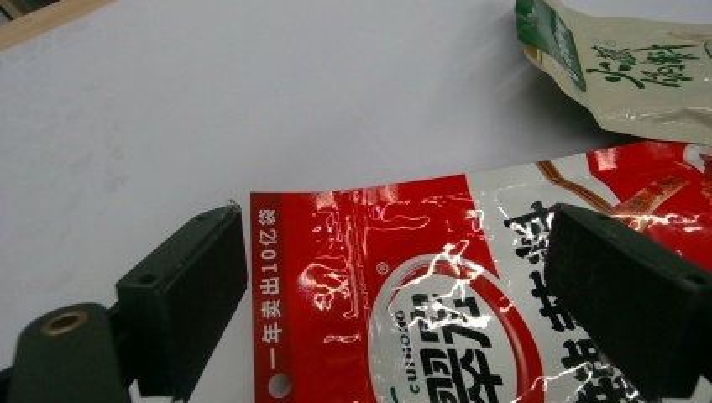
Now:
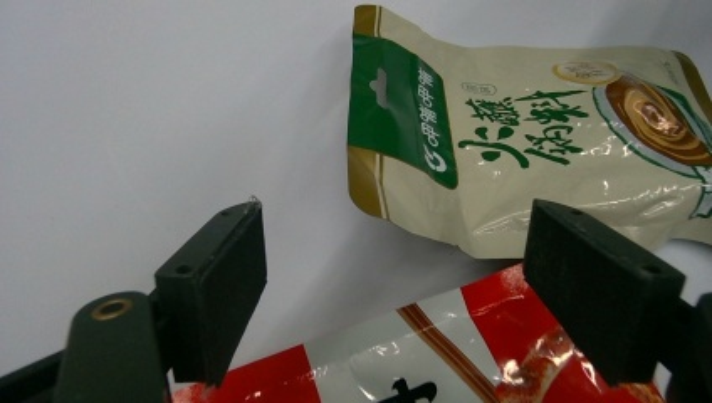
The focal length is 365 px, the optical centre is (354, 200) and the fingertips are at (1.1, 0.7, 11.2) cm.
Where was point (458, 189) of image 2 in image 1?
[587, 93]
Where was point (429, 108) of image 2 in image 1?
[563, 45]
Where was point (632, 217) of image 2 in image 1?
out of view
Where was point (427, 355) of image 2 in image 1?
[558, 190]
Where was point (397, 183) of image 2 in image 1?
[551, 70]
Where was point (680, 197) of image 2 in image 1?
out of view
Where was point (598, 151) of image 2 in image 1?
[707, 80]
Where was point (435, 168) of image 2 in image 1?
[572, 76]
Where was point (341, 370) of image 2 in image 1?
[489, 195]
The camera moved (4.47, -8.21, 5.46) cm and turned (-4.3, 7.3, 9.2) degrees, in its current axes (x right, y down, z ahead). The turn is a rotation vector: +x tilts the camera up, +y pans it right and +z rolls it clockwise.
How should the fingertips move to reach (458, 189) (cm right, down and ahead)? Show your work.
In image 1: (587, 93)
Lens distortion: small
Without the rotation = (587, 93) rotated by (4.3, -7.3, -9.2) degrees = (511, 40)
Shift in y = 40 - 189 = -149 px
Pixels from centre = 40 - 200 = -160 px
Depth = (focal length * move down - pixels from centre * move ahead) / shift = (365 * (-8.21) - (-160) * 5.46) / (-149) = (-2996.65 - (-873.6)) / (-149) = -2123.05 / (-149) = 14.2 cm
Right of the camera = (x - centre x) * depth / focal length = (458 - 354) * 14.2 / 365 = 4.0 cm
Down from the camera = (y - centre y) * depth / focal length = (189 - 200) * 14.2 / 365 = -0.4 cm
Offset = (right, down, depth) - fingertips = (4.0, -0.4, 14.2) - (1.1, 0.7, 11.2) = (2.9, -1.1, 3.0) cm
Would the fingertips close on that exact spot? no
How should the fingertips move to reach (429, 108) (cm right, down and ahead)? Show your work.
In image 1: (563, 45)
Lens distortion: small
Without the rotation = (563, 45) rotated by (4.3, -7.3, -9.2) degrees = (483, -6)
Shift in y = -6 - 108 = -114 px
Pixels from centre = -6 - 200 = -206 px
Depth = (focal length * move down - pixels from centre * move ahead) / shift = (365 * (-8.21) - (-206) * 5.46) / (-114) = (-2996.65 - (-1124.76)) / (-114) = -1871.89 / (-114) = 16.4 cm
Right of the camera = (x - centre x) * depth / focal length = (429 - 354) * 16.4 / 365 = 3.4 cm
Down from the camera = (y - centre y) * depth / focal length = (108 - 200) * 16.4 / 365 = -4.1 cm
Offset = (right, down, depth) - fingertips = (3.4, -4.1, 16.4) - (1.1, 0.7, 11.2) = (2.3, -4.8, 5.2) cm
Would the fingertips close on that exact spot? no
